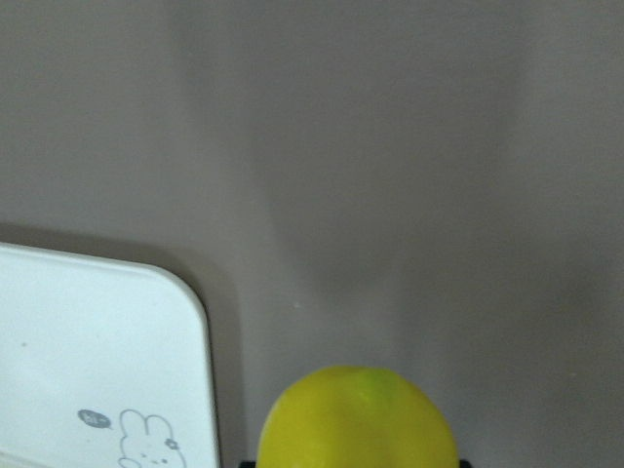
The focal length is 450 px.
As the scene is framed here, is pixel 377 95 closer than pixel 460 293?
Yes

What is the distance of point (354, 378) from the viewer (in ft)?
0.45

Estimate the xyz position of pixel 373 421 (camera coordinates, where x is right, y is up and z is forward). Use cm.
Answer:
(1.7, -5.3, 12.6)

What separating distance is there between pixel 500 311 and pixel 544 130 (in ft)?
0.28

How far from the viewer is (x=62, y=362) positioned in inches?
12.37

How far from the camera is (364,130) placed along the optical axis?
0.20 m

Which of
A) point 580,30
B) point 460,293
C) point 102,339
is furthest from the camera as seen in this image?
point 102,339

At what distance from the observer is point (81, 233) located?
270mm

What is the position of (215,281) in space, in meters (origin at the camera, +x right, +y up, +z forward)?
(-0.055, -0.028, 0.256)

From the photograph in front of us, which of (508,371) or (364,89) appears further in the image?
(508,371)

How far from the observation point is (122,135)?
0.24m

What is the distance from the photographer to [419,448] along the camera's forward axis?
0.411ft

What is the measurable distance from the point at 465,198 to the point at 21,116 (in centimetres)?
24.2

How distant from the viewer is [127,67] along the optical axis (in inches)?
8.81

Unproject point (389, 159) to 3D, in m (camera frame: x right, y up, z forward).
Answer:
(0.035, 0.033, 0.205)

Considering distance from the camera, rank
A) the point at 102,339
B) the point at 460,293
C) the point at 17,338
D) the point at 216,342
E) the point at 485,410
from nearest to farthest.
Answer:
1. the point at 460,293
2. the point at 485,410
3. the point at 216,342
4. the point at 102,339
5. the point at 17,338

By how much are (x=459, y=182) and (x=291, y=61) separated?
9.2 cm

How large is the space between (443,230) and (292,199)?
7.4 centimetres

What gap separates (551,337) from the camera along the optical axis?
0.704 ft

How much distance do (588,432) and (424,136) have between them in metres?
0.17

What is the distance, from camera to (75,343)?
11.96 inches

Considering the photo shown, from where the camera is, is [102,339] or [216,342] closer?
[216,342]

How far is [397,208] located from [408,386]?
0.09 metres
